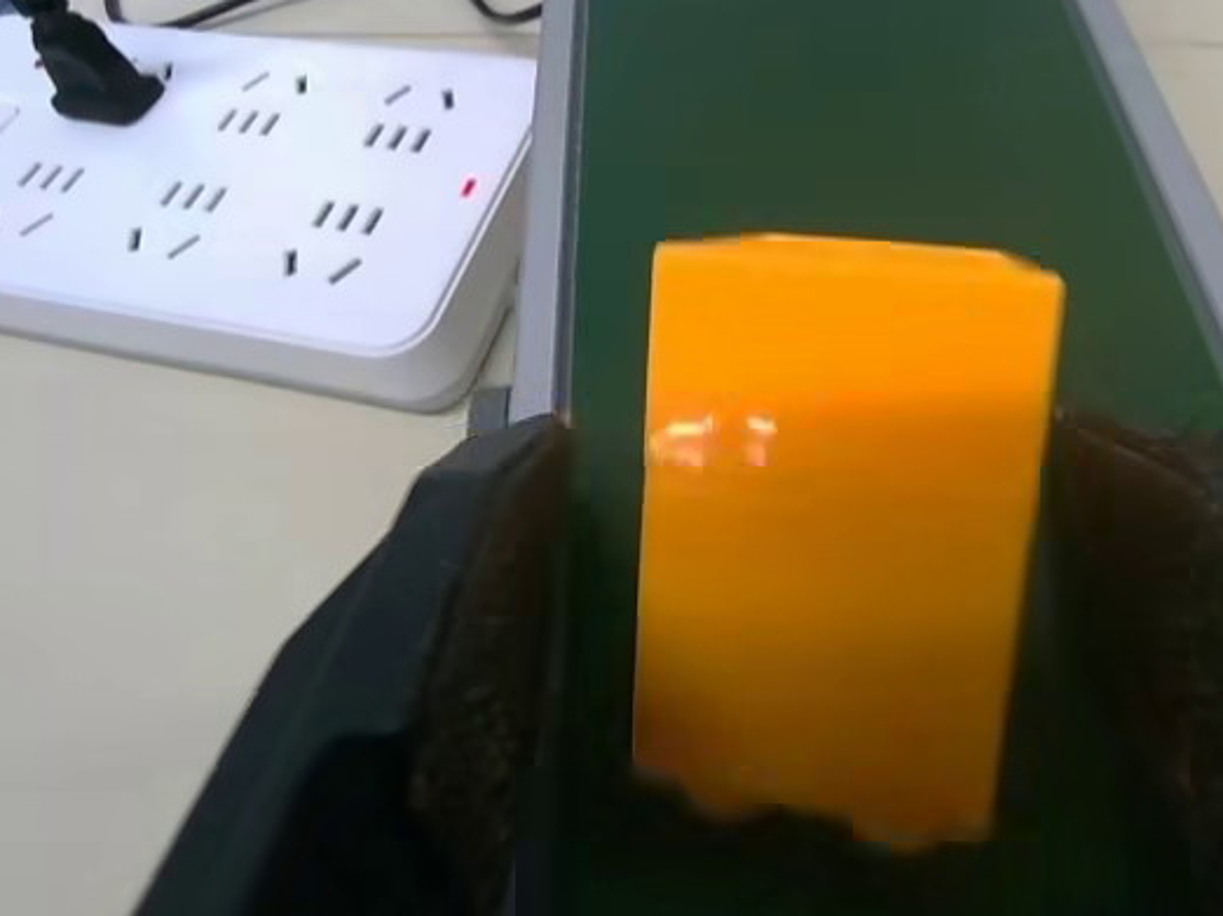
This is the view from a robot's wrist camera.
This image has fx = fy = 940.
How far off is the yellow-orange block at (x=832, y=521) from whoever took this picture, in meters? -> approx. 0.086 m
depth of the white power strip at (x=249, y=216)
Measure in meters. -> approx. 0.237 m
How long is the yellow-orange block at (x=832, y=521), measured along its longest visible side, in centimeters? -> approx. 5.4 cm
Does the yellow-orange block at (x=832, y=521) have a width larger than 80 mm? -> no
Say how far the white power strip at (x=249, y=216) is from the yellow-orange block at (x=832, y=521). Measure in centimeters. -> approx. 20.9 cm
